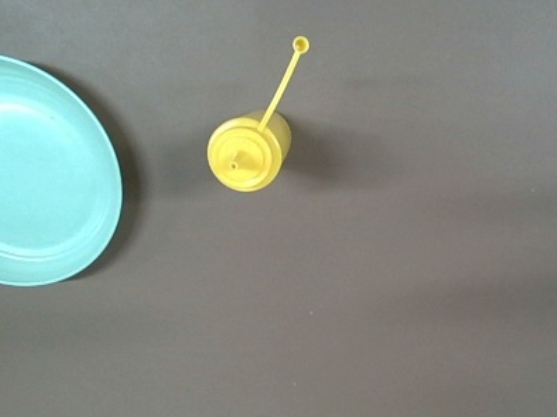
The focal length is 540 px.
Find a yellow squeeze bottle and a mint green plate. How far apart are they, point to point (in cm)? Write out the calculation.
Yellow squeeze bottle: at (249, 145), depth ≈ 33.8 cm
Mint green plate: at (14, 180), depth ≈ 47.9 cm
Difference in the image plane ≈ 24.0 cm
Depth difference = 47.9 − 33.8 = 14.1 cm
Straight-line distance = √(difference in the image plane² + depth difference²) = √(24.0² + 14.1²) = 27.8 cm
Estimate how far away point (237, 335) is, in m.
0.538
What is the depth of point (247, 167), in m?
0.339
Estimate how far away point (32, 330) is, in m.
0.530
